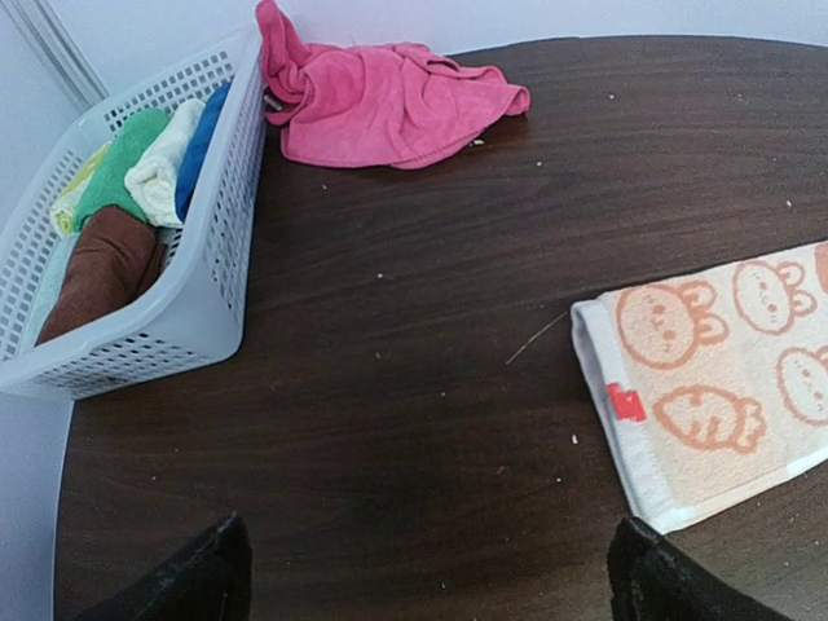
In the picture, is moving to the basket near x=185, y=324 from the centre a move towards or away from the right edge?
away from
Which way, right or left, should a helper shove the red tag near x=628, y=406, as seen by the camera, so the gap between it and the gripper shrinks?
left
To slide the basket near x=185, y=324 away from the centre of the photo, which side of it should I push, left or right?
right
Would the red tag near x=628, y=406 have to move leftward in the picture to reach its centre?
yes
